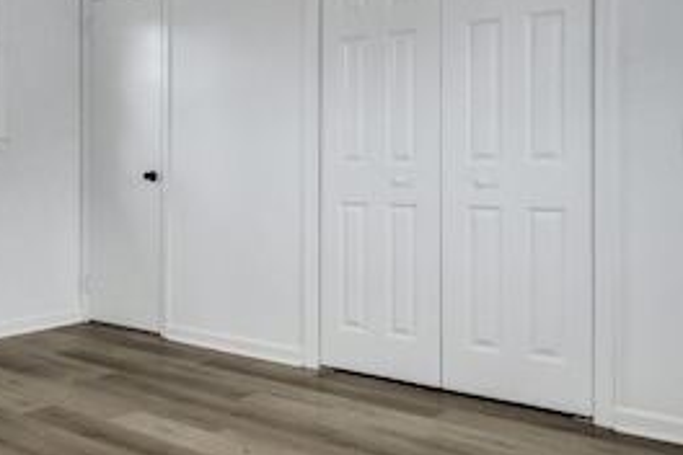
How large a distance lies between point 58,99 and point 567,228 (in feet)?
10.1

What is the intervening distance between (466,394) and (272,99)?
1.74m

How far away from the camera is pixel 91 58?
16.0 feet

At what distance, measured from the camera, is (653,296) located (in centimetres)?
339

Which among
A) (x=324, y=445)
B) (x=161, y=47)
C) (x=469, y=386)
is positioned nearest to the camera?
(x=324, y=445)

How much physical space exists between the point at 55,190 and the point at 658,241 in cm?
331

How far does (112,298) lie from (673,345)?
121 inches

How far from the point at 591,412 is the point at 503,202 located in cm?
90

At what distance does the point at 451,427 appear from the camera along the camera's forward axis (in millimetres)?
3371

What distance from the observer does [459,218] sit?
149 inches

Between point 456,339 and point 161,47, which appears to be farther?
point 161,47

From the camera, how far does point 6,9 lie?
4344mm

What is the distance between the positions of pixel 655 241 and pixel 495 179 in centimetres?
65

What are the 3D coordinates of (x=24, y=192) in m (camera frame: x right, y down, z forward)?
(-1.96, -0.21, 4.56)

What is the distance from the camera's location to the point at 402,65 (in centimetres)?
386

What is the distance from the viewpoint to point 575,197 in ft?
11.5

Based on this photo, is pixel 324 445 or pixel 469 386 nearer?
pixel 324 445

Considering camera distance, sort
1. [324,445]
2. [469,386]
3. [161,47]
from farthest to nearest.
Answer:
[161,47]
[469,386]
[324,445]

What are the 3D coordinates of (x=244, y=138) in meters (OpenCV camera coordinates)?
(-0.55, -0.50, 4.34)

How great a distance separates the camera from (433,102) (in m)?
3.80

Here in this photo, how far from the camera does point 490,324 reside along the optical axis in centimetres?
374

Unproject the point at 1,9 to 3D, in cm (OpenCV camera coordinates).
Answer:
(-203, -132, 430)

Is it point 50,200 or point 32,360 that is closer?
point 32,360
